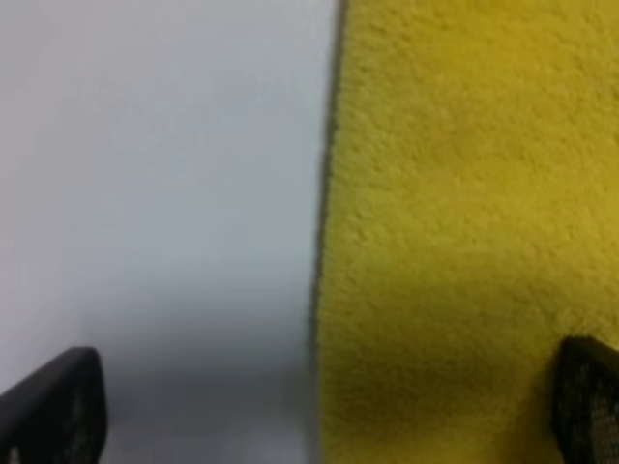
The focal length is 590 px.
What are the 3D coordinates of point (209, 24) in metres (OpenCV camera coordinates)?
(-0.018, -0.036, 0.102)

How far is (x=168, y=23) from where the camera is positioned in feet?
0.33

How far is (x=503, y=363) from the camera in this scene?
116 mm

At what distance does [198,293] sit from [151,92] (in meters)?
0.04

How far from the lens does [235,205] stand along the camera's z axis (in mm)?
111

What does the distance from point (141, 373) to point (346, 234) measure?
0.05 metres

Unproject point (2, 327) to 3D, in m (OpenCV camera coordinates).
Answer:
(-0.060, 0.018, 0.116)

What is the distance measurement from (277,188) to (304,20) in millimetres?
30

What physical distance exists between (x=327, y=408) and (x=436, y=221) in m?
0.04

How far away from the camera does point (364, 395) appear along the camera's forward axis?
11.7 centimetres

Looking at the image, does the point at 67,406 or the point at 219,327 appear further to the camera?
the point at 219,327

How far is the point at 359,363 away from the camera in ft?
0.38

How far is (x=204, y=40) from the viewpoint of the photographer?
0.10m

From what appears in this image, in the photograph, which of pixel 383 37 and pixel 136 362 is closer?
pixel 383 37

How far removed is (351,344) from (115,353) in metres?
0.05

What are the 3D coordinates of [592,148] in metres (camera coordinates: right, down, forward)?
(0.050, -0.015, 0.105)

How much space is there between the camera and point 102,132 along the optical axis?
106mm

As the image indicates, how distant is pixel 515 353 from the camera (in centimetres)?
11.5

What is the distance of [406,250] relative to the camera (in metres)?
0.11
